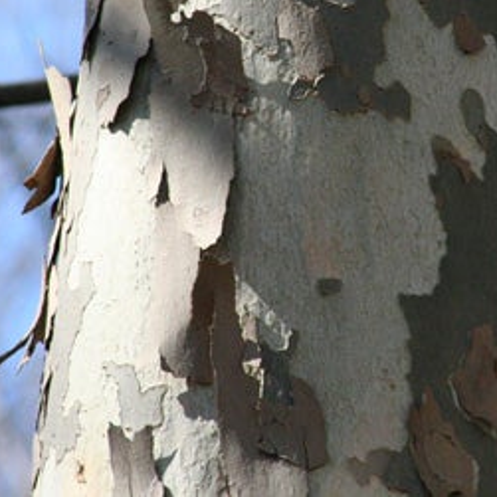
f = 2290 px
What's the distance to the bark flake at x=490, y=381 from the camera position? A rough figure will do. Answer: 111 centimetres
